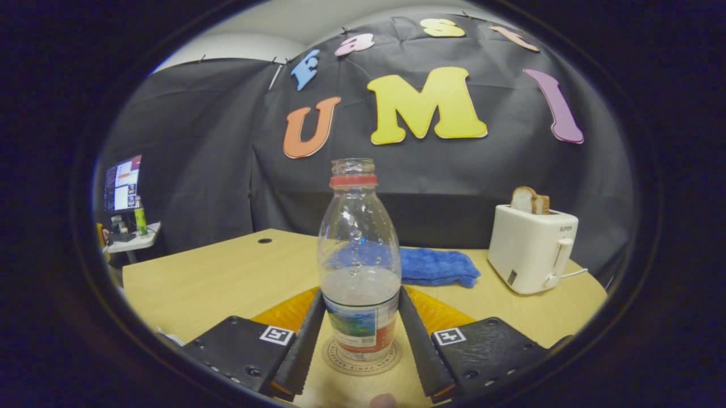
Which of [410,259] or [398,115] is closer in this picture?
[410,259]

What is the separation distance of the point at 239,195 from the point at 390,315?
97.8 cm

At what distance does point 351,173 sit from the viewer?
107 millimetres

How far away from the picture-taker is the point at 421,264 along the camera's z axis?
34.0 centimetres

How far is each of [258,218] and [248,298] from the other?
71.1 centimetres

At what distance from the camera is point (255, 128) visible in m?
0.807

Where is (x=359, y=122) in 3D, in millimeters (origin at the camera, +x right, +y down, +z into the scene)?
(-16, -307, 517)

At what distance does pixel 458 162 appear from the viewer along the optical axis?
0.392m

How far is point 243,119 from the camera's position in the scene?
739 mm

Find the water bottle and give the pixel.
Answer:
[358,267]

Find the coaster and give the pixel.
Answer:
(362, 366)

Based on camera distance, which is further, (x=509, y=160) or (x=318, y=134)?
(x=318, y=134)

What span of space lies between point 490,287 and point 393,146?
1.485ft

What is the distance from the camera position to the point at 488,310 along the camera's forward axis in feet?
0.626

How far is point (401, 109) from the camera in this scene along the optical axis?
0.445 m

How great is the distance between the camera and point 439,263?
0.339 metres

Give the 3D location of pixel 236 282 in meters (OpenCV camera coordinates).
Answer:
(-0.262, 0.172, 0.273)

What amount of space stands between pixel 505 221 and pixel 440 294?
20.7 centimetres

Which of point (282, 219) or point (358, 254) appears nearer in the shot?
point (358, 254)
